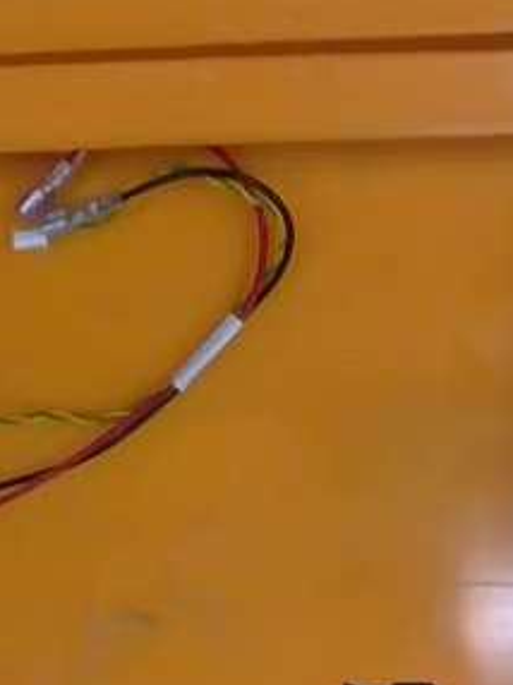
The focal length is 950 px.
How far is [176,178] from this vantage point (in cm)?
22.8

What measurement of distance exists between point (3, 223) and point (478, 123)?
0.378 ft

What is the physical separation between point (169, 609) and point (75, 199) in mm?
121

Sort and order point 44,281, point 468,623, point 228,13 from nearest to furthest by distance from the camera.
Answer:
point 228,13, point 44,281, point 468,623

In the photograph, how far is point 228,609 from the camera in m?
0.276

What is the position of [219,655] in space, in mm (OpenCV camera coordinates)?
(-11, 89, 281)

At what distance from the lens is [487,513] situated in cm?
28.0

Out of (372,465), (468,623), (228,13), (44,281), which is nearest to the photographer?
(228,13)

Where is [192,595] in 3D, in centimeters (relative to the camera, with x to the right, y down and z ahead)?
(-1.8, 7.0, 27.3)

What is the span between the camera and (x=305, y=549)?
27.4 cm

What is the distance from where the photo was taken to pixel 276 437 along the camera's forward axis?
0.260 m

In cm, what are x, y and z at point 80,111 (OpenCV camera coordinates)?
(-3.0, -4.0, 15.9)

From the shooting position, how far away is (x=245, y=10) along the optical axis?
0.159m

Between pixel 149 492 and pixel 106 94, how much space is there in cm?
13.0

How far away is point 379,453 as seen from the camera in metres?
0.267

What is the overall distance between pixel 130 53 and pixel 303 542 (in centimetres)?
15.8

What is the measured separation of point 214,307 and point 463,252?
0.066 meters

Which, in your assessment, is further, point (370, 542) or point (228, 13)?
point (370, 542)

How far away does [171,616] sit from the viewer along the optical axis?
0.274 m

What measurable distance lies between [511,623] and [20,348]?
16.5 centimetres

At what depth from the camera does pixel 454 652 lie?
11.59 inches

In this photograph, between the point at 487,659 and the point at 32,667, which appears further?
the point at 487,659
